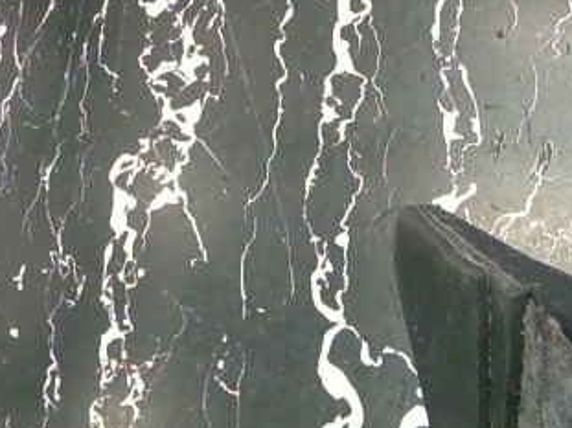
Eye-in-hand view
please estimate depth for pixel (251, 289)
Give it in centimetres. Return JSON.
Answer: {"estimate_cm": 39.4}
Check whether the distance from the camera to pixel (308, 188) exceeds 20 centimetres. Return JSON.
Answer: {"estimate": true}
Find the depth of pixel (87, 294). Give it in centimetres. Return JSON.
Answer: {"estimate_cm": 43.3}
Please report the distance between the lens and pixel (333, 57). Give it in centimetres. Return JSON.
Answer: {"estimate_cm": 39.9}
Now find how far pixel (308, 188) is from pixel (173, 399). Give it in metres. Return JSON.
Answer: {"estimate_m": 0.136}
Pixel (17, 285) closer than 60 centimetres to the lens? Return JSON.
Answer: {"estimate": true}
